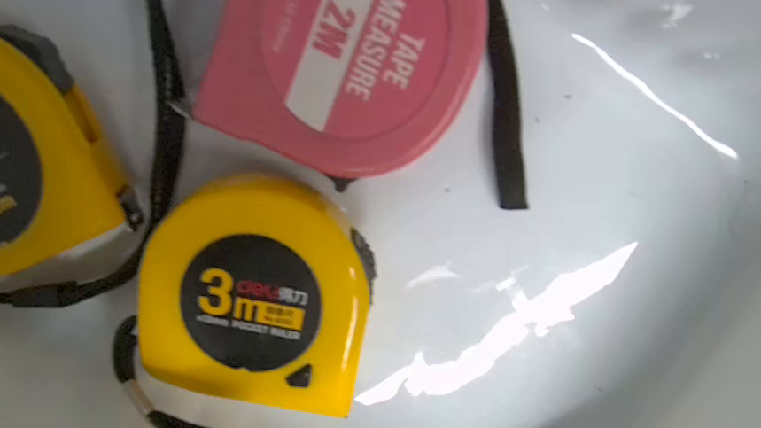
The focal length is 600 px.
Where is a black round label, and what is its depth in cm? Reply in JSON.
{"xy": [248, 286], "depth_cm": 14.2}
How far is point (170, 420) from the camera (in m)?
0.170
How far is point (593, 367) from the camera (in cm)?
17.5
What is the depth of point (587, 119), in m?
0.152
